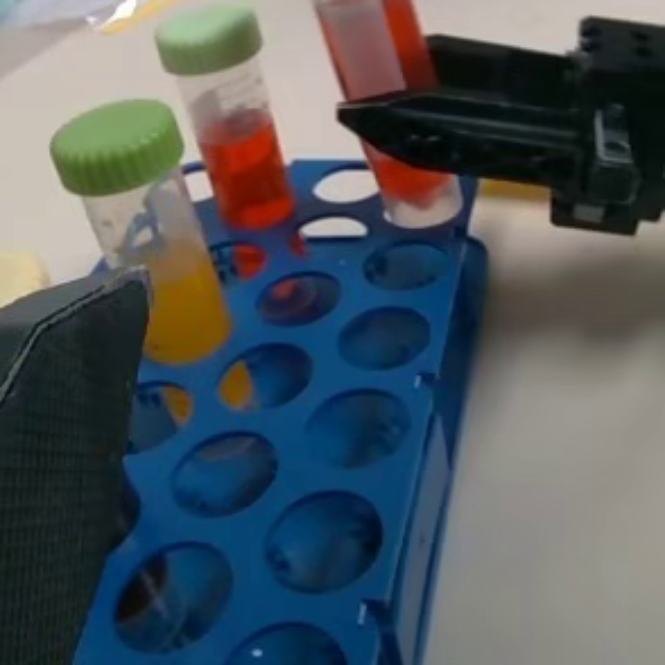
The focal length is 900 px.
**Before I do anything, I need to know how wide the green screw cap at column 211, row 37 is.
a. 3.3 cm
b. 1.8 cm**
a

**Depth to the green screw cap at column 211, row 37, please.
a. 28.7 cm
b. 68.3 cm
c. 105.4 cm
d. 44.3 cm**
a

